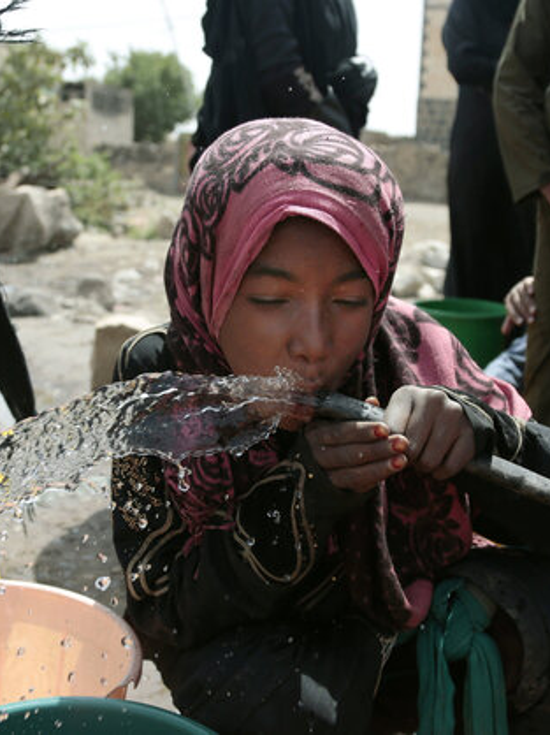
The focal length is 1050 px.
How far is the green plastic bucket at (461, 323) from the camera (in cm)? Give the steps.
Endpoints: (418, 300), (486, 366)
True size ≈ 29.8 cm
Size in pixels = √((486 - 418)² + (366 - 300)²) = 95 px
Distance from the camera = focal length × true size / size in pixels = 1050 × 29.8 / 95 = 329.4 cm
